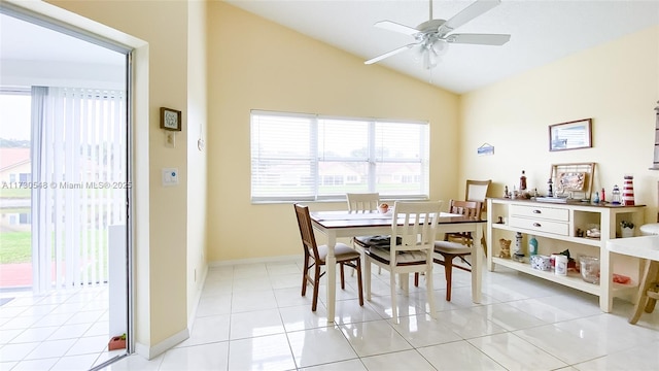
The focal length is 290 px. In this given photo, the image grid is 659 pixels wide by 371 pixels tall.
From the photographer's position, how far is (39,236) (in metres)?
2.77

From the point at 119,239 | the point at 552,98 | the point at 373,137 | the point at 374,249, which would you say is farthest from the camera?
the point at 373,137

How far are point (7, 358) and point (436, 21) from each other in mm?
3684

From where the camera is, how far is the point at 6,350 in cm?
198

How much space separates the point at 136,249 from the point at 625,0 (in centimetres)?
412

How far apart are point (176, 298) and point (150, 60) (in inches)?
63.7

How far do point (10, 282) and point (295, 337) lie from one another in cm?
298

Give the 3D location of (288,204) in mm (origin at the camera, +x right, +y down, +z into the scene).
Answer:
(-568, 266, 4055)

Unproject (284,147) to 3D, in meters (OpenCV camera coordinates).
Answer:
(-0.63, -0.53, 4.09)

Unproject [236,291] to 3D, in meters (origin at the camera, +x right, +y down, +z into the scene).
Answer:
(-0.97, 1.09, 3.01)

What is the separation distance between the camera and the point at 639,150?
2650 millimetres

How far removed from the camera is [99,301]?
2740mm

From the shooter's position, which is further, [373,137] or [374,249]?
[373,137]

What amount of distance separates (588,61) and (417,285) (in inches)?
116

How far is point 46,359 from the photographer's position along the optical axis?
6.22 ft

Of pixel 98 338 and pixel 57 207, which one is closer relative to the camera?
pixel 98 338

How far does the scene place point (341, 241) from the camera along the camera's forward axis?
4352 mm

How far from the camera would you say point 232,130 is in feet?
12.4

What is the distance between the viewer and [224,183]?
3793 mm

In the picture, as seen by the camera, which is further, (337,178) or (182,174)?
(337,178)

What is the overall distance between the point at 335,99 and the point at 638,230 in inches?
140

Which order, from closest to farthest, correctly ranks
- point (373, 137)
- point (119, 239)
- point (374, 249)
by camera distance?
1. point (119, 239)
2. point (374, 249)
3. point (373, 137)

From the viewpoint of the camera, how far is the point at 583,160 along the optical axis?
3.09 meters
